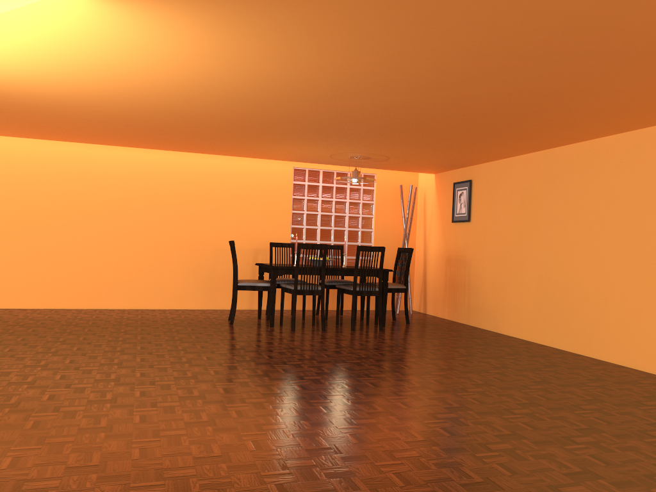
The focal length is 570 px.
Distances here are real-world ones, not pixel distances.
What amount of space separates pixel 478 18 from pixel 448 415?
1.77 meters

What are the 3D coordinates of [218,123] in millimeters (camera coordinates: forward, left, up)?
(4469, 859, 965)

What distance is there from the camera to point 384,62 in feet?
9.33

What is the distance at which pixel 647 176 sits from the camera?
4002mm

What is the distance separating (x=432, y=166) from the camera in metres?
6.29

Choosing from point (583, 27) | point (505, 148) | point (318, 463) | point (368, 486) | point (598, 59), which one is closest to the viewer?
point (368, 486)

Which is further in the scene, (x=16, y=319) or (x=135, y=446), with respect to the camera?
(x=16, y=319)

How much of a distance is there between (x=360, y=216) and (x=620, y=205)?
134 inches

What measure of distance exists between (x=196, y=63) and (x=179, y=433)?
185 centimetres

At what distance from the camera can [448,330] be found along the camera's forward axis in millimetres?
5624

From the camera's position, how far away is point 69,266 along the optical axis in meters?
6.06

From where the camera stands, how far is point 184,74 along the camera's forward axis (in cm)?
319

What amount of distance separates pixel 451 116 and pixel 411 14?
1.77m

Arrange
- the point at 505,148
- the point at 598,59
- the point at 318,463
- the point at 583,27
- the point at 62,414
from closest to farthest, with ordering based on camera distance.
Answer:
the point at 318,463 < the point at 583,27 < the point at 62,414 < the point at 598,59 < the point at 505,148

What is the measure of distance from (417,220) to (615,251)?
10.7ft

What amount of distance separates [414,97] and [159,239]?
384cm

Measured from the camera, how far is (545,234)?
4.99 m

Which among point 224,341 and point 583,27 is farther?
point 224,341

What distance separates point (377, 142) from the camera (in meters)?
5.01

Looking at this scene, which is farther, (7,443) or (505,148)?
(505,148)

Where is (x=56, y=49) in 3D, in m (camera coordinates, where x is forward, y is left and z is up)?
(2.85, 1.37, 0.99)

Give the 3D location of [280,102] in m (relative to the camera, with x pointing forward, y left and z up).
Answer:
(3.72, 0.31, 0.94)

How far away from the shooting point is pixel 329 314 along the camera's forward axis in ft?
21.3
